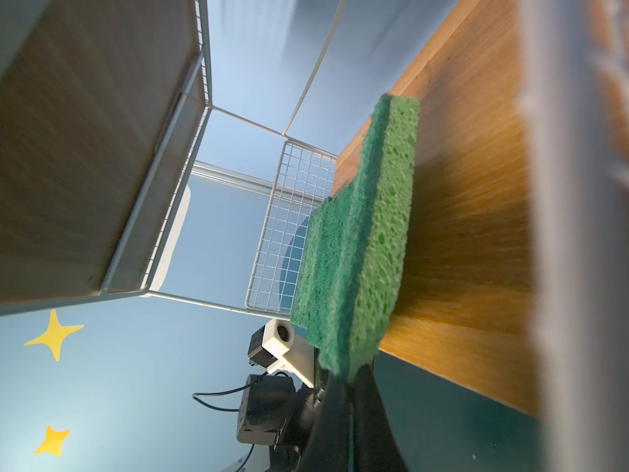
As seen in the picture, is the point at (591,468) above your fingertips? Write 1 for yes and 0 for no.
0
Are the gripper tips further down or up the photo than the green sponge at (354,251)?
down
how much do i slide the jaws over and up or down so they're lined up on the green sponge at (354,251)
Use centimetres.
right by 0.4 centimetres, up by 3.7 centimetres
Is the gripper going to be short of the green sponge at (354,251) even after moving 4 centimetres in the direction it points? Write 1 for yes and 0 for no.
0
